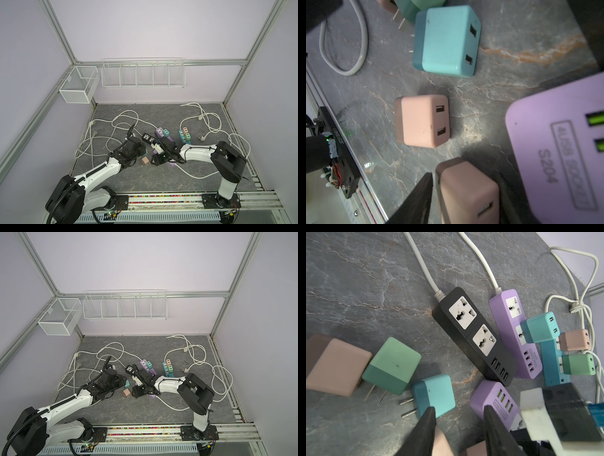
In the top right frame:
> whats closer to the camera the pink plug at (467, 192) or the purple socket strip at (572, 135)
The purple socket strip
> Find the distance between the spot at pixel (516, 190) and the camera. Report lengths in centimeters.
About 9.1 cm
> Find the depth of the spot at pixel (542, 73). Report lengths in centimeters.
About 7.6 cm
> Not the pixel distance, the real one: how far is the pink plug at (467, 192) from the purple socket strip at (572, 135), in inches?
About 2.2 in
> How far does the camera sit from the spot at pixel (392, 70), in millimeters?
About 161 mm
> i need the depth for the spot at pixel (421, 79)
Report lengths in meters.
About 0.135 m
